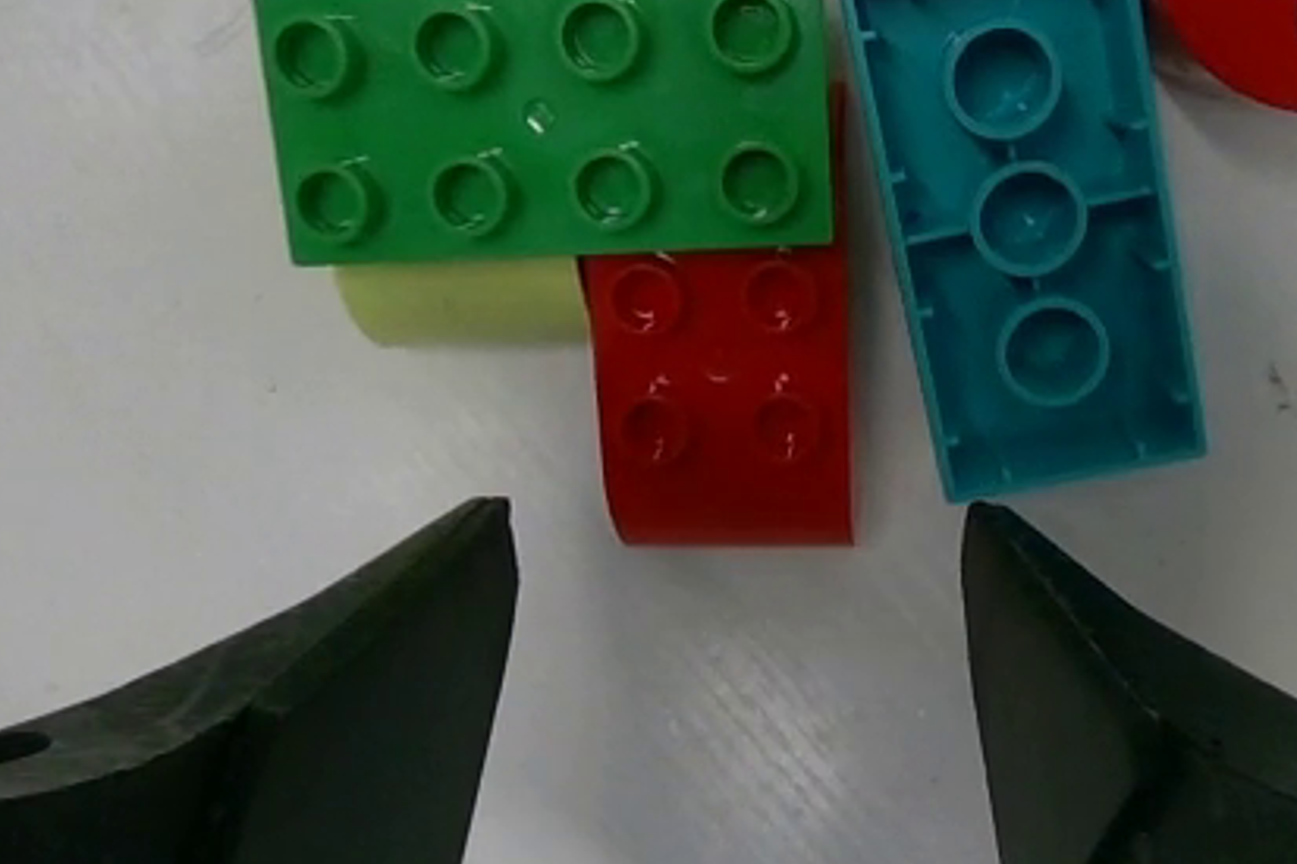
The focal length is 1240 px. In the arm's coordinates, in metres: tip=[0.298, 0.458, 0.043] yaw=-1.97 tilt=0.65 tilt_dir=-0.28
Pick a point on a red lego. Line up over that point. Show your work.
Red lego: pixel (727, 397)
Going straight down, the gripper lands at: (739, 513)
Offset right in the image: about -0.001 m
Offset up in the image: about 0.016 m
Image right, in the arm's axes = (cos(yaw), sin(yaw)) = (cos(-1.97), sin(-1.97)) = (-0.389, -0.921)
Image up, in the arm's axes = (-sin(yaw), cos(yaw)) = (0.921, -0.389)
Move = offset right * image right + offset up * image up = -0.001 * (-0.389, -0.921) + 0.016 * (0.921, -0.389) = (0.015, -0.005) m
Goal = tip + move = (0.298, 0.458) + (0.015, -0.005) = (0.313, 0.453) m
Length of the move = sqrt(0.015^2 + (-0.005)^2) = 0.016 m
Lined up already (within 0.02 m)? 0.016 < 0.02, so yes
